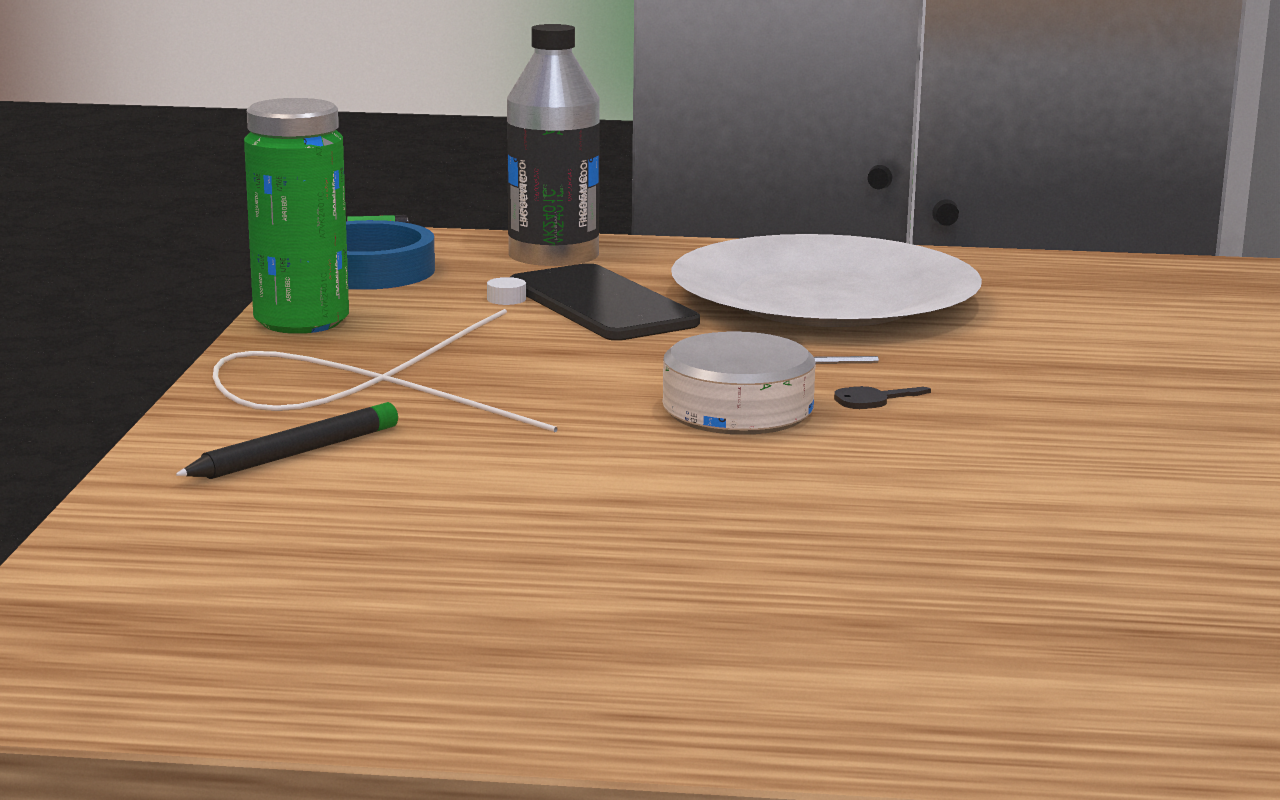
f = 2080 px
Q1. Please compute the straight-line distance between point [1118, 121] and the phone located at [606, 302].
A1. About 1.00 metres

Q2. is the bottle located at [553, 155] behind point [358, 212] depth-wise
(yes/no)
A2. No

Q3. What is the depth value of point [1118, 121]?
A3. About 2.17 metres

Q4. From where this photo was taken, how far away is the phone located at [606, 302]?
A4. About 1.35 metres

